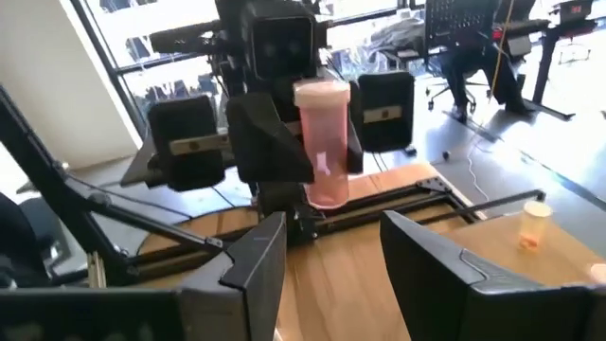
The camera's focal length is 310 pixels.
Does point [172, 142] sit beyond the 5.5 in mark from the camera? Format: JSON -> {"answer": true}
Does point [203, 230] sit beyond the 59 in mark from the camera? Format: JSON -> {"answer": false}
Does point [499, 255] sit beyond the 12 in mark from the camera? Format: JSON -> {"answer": true}
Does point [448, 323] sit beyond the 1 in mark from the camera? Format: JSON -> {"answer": true}
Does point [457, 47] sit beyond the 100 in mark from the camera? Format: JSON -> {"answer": false}
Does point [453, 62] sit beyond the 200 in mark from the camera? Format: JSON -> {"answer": false}
